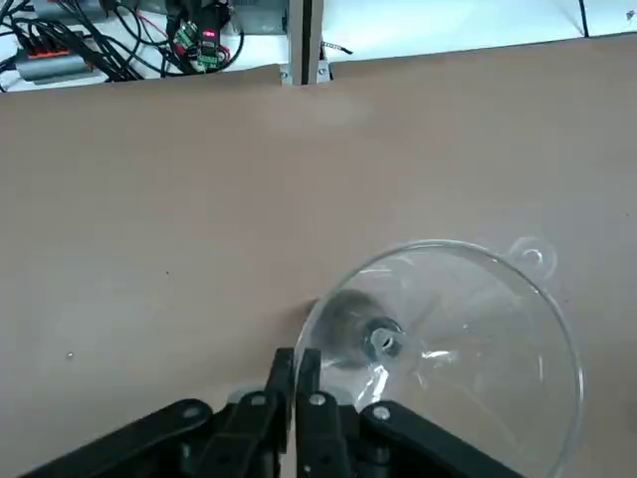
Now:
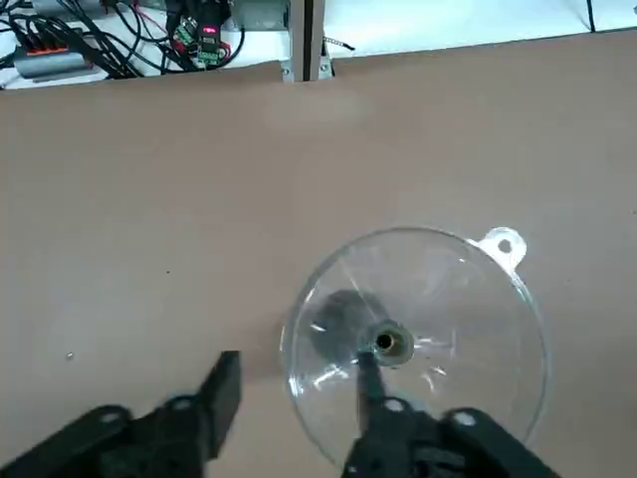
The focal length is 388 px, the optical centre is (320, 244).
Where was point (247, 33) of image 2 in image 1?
[246, 37]
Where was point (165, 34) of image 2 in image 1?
[165, 37]
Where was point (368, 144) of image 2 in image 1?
[366, 147]
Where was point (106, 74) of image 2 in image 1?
[106, 76]
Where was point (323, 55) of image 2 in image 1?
[322, 59]
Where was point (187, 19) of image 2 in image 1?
[187, 23]
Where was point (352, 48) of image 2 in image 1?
[350, 52]
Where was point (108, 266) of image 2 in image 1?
[108, 267]
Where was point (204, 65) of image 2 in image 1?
[204, 68]
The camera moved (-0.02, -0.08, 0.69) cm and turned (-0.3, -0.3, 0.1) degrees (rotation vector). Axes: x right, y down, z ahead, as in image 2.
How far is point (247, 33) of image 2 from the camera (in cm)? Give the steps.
Same point in image 1: (246, 37)
Lens distortion: small
With the camera's turn undone = (246, 37) rotated by (0.3, 0.3, -0.1) degrees = (248, 35)
Shift in y = 35 - 33 = 2 px, too small to triangulate
Estimated depth ~ 59.4 cm
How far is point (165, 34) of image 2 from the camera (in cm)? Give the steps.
Same point in image 1: (165, 37)
Lens distortion: small
With the camera's turn undone = (165, 37) rotated by (0.3, 0.3, -0.1) degrees = (167, 35)
Shift in x = 167 - 165 = 2 px, too small to triangulate
Estimated depth ~ 58.1 cm
